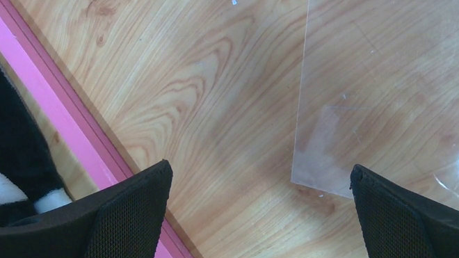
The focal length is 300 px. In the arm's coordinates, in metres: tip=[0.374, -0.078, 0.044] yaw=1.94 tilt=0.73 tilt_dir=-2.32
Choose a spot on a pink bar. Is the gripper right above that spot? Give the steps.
Pink bar: pixel (7, 28)
Spot straight below the gripper: (279, 152)
Offset right in the picture ≈ -0.188 m
Offset up in the picture ≈ 0.071 m
Picture right, in the arm's axes = (cos(yaw), sin(yaw)) = (cos(1.94), sin(1.94)) = (-0.361, 0.933)
Picture up, in the arm's axes = (-sin(yaw), cos(yaw)) = (-0.933, -0.361)
Move = offset right × picture right + offset up × picture up = -0.188 × (-0.361, 0.933) + 0.071 × (-0.933, -0.361) = (0.002, -0.201) m
New position = tip + move = (0.374, -0.078) + (0.002, -0.201) = (0.376, -0.279) m
Length of the move = √(0.002² + (-0.201)²) = 0.201 m
Lined up (within 0.02 m)? 0.201 ≥ 0.02, so no
